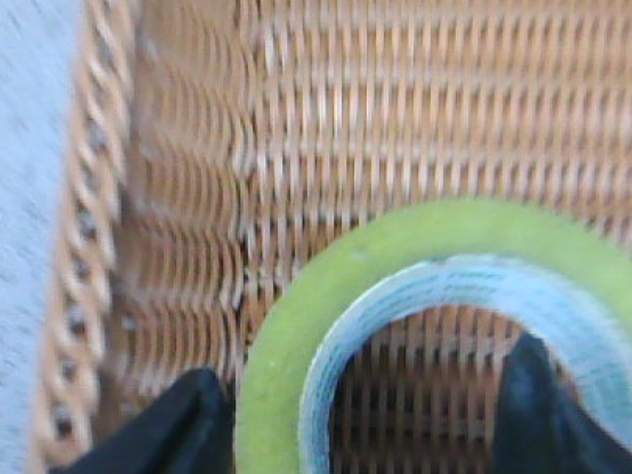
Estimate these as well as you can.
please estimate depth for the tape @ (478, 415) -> Roughly 226 millimeters.
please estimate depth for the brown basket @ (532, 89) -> Roughly 258 millimeters.
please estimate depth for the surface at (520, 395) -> Roughly 114 millimeters.
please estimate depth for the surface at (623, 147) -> Roughly 249 millimeters.
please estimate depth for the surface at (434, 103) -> Roughly 259 millimeters.
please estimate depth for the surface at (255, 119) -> Roughly 255 millimeters.
